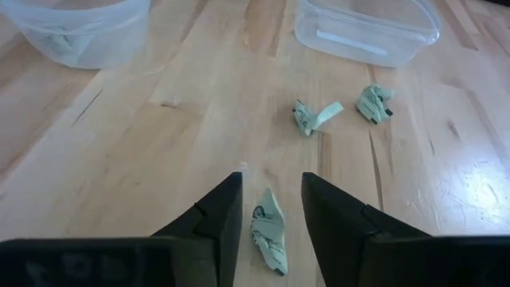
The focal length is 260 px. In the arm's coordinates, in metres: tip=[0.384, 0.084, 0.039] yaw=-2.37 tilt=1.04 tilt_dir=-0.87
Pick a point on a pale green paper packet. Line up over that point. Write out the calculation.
Pale green paper packet: pixel (268, 222)
Spot straight below the gripper: (262, 223)
Gap right in the picture ≈ 0.004 m
Gap up in the picture ≈ 0.001 m
Picture right, in the arm's axes = (cos(yaw), sin(yaw)) = (cos(-2.37), sin(-2.37)) = (-0.717, -0.697)
Picture up, in the arm's axes = (-sin(yaw), cos(yaw)) = (0.697, -0.717)
Move = gap right · picture right + gap up · picture up = 0.004 · (-0.717, -0.697) + 0.001 · (0.697, -0.717) = (-0.002, -0.004) m
Goal = tip + move = (0.384, 0.084) + (-0.002, -0.004) = (0.382, 0.080) m
Distance to move = √((-0.002)² + (-0.004)²) = 0.004 m
Already lined up (within 0.02 m)? 0.004 < 0.02, so yes
